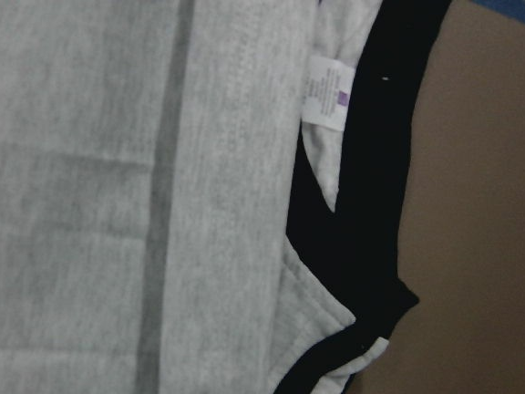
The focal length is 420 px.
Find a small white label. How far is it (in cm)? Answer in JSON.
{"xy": [326, 91], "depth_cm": 15.7}
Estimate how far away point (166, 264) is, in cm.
14.2
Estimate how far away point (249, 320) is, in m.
0.147
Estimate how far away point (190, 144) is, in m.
0.141
